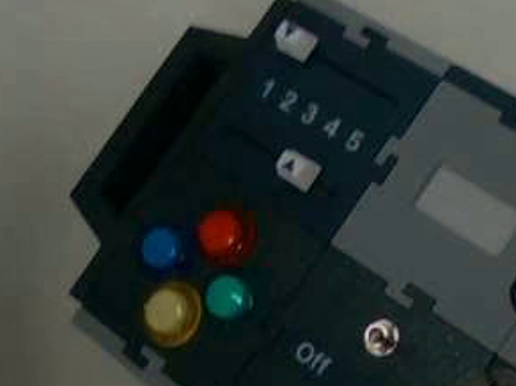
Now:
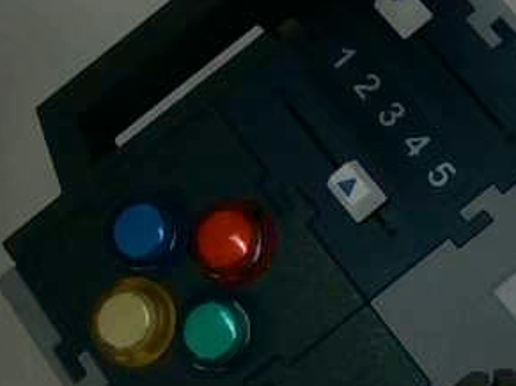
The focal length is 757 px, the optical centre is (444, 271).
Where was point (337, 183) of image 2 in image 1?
[282, 166]
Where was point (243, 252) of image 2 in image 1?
[233, 238]
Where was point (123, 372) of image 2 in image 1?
[174, 350]
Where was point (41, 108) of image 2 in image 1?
[73, 194]
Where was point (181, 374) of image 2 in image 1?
[214, 336]
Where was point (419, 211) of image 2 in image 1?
[346, 171]
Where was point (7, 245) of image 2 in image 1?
[73, 292]
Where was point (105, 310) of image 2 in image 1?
[150, 309]
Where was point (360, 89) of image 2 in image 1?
[284, 105]
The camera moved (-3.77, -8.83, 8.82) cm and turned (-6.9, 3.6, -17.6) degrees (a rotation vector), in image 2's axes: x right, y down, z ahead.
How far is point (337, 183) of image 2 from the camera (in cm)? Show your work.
In image 1: (282, 166)
Lens distortion: small
Without the rotation = (282, 166) rotated by (6.9, -3.6, 17.6) degrees = (282, 16)
Shift in y = 16 - 183 = -167 px
Pixels from centre = 16 - 271 = -255 px
Depth = (focal length * move down - pixels from centre * move ahead) / shift = (757 * (-8.83) - (-255) * 8.82) / (-167) = (-6684.31 - (-2249.1)) / (-167) = -4435.21 / (-167) = 26.6 cm
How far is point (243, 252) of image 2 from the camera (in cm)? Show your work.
In image 1: (233, 238)
Lens distortion: small
Without the rotation = (233, 238) rotated by (6.9, -3.6, 17.6) degrees = (212, 73)
Shift in y = 73 - 252 = -179 px
Pixels from centre = 73 - 271 = -198 px
Depth = (focal length * move down - pixels from centre * move ahead) / shift = (757 * (-8.83) - (-198) * 8.82) / (-179) = (-6684.31 - (-1746.36)) / (-179) = -4937.95 / (-179) = 27.6 cm
